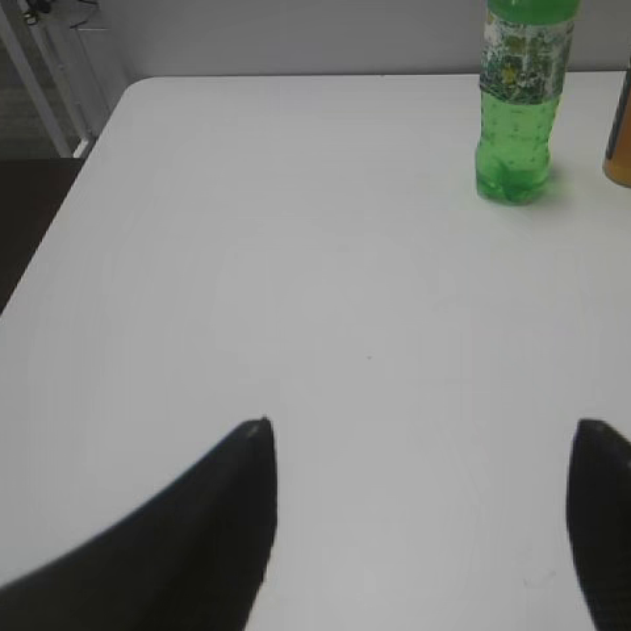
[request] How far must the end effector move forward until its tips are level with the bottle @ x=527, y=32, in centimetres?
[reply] 37.7 cm in the pointing direction.
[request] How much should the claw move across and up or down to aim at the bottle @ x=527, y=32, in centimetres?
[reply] Go 7.6 cm to the right and 8.7 cm up.
